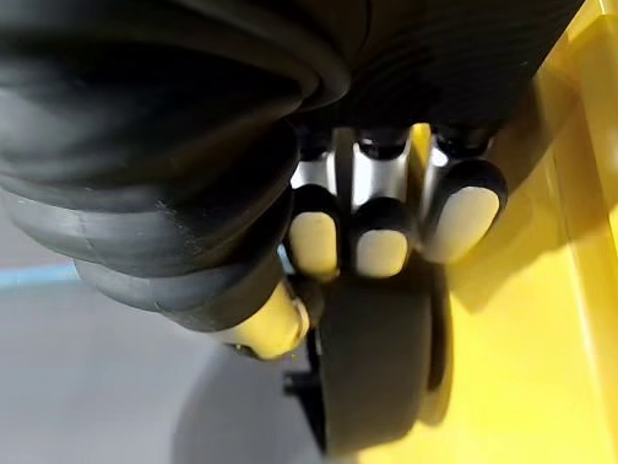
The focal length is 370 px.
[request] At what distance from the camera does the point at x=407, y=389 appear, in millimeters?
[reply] 150 mm from the camera.
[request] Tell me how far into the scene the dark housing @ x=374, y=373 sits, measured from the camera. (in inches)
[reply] 6 in from the camera.
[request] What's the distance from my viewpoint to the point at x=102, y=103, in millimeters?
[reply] Roughly 40 mm.
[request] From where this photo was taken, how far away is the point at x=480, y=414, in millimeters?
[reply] 155 mm from the camera.
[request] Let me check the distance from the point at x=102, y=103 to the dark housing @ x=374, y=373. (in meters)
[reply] It comes to 0.13 m.
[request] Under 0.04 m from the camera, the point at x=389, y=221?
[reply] No
